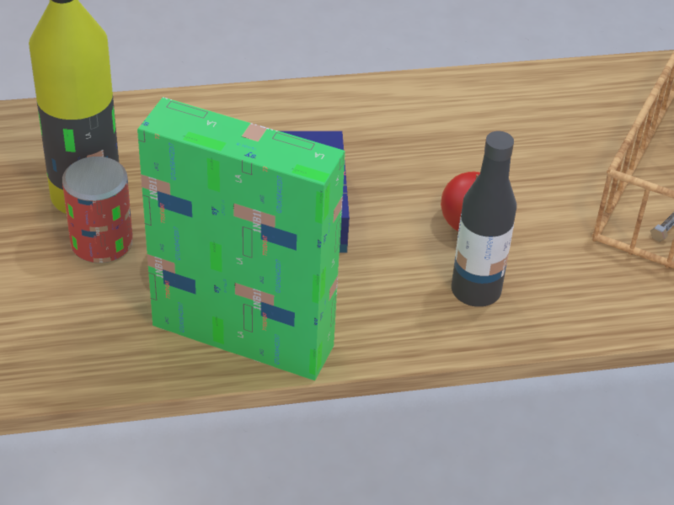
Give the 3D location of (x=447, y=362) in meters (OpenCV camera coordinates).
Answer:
(0.124, 0.123, 1.609)

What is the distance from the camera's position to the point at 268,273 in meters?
1.489

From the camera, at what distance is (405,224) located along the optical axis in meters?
1.762

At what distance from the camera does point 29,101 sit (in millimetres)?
1897

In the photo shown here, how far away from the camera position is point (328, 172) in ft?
4.543

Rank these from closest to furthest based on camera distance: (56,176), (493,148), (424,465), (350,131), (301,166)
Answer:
(301,166), (493,148), (56,176), (350,131), (424,465)

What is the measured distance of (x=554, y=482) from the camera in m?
2.612

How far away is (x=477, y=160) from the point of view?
1.850 meters

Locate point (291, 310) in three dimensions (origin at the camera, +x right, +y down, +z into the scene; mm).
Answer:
(-48, 61, 1515)

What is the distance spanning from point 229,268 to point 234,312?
0.219 feet

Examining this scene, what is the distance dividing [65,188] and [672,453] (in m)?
1.469

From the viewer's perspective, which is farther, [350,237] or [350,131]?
[350,131]

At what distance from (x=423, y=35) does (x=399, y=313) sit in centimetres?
198.5

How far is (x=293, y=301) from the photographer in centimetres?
150.4

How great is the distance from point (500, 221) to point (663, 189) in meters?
0.216

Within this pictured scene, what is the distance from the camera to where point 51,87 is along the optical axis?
160.9 centimetres

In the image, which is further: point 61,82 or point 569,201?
point 569,201

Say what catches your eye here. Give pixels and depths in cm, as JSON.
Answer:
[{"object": "bolt", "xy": [662, 229], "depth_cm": 174.6}, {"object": "can", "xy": [98, 209], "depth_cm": 162.7}]
